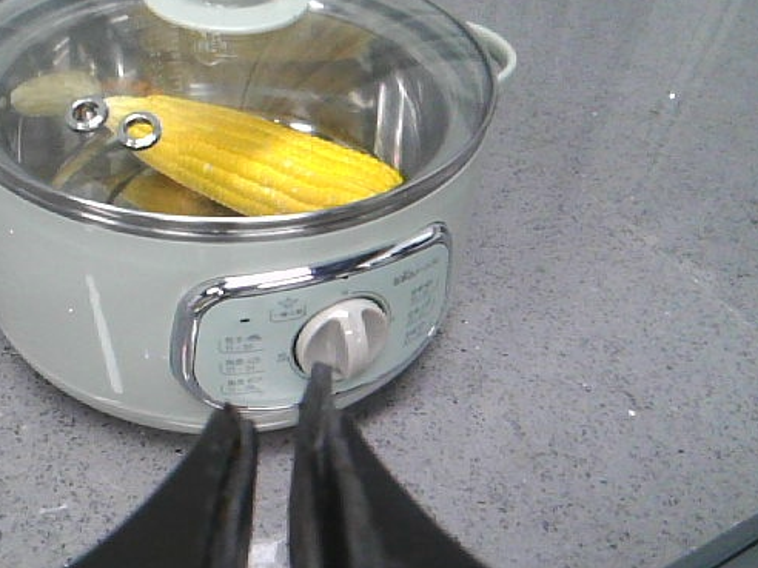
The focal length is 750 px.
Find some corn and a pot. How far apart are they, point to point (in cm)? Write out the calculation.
Corn: at (261, 168), depth: about 36.3 cm
Pot: at (157, 316), depth: about 27.9 cm
Offset across the image: about 7.7 cm
Depth offset = 36.3 - 27.9 = 8.4 cm
Total distance = sqrt(offset across the image^2 + depth offset^2) = sqrt(7.7^2 + 8.4^2) = 11.4 cm
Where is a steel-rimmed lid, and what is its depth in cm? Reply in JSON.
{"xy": [90, 62], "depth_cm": 40.3}
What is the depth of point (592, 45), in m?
0.66
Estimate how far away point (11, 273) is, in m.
0.30
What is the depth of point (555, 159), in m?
0.53
